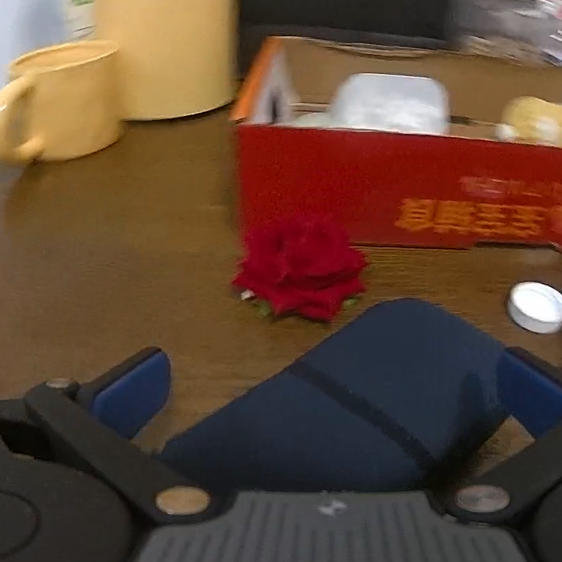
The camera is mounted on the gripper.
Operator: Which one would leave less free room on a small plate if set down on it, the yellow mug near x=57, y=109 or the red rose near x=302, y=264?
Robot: the yellow mug
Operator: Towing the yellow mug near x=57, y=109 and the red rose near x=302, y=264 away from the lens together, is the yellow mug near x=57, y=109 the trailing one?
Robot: no
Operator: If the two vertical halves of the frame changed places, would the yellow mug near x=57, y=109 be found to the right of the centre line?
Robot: yes
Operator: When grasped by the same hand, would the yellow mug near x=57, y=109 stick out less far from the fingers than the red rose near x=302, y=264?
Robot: no
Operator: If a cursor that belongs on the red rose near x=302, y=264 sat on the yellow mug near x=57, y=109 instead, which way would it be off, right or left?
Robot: left
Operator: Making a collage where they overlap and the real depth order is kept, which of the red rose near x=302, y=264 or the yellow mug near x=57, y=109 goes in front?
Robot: the red rose
